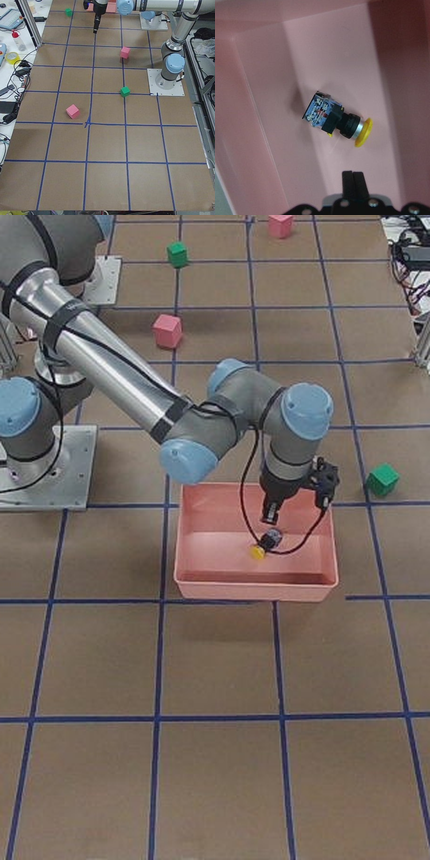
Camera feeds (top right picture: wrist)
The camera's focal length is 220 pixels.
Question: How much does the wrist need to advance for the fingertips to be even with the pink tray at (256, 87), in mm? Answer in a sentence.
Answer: The along-axis distance from the fingertips to the pink tray at (256, 87) works out to 109mm.

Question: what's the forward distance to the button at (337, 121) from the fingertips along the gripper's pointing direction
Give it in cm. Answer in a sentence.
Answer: Looking down the gripper's axis, the fingertips are behind the button at (337, 121) by 8.8cm.

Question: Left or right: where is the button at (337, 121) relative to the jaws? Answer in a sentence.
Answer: From the hand's current position, the button at (337, 121) is to the left.

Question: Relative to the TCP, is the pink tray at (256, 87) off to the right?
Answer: no

